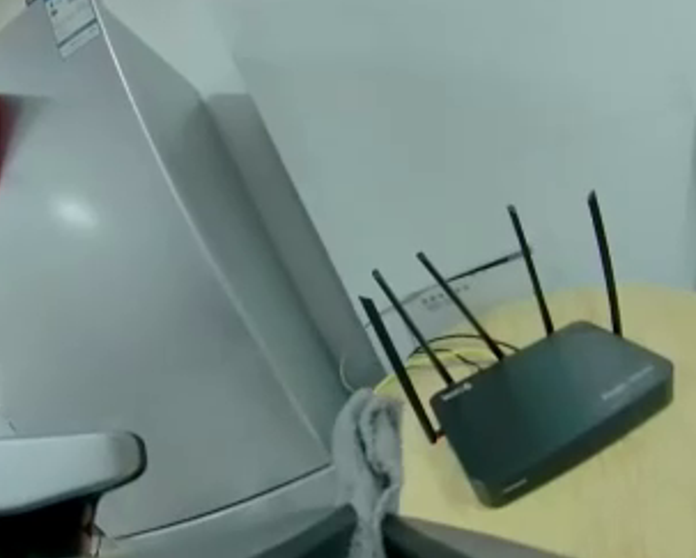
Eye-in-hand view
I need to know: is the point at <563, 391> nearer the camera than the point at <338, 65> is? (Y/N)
Y
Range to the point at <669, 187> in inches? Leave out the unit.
24.5
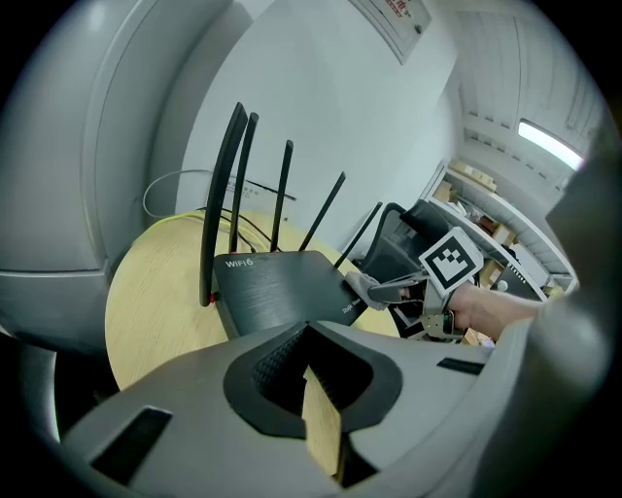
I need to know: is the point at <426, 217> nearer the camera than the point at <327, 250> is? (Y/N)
N
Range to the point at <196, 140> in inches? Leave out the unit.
11.7
